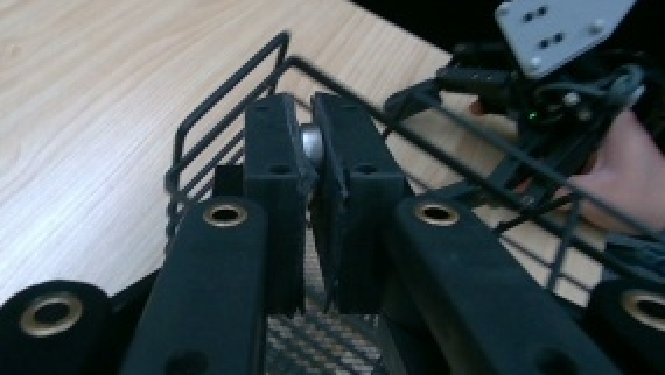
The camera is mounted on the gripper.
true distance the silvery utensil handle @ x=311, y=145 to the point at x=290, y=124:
6 millimeters
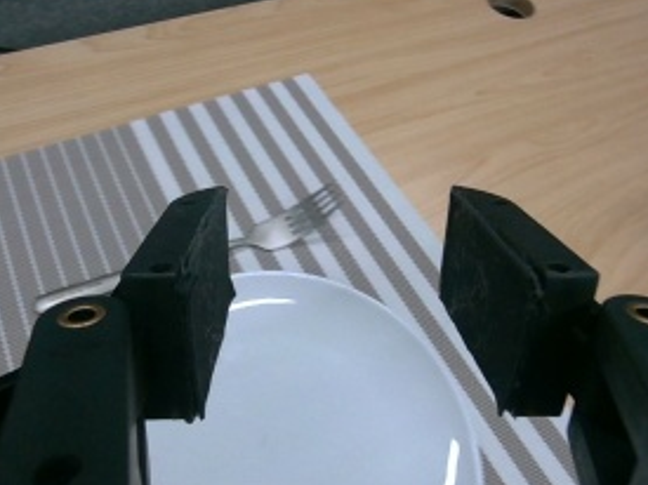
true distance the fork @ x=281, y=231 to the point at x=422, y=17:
290 millimeters
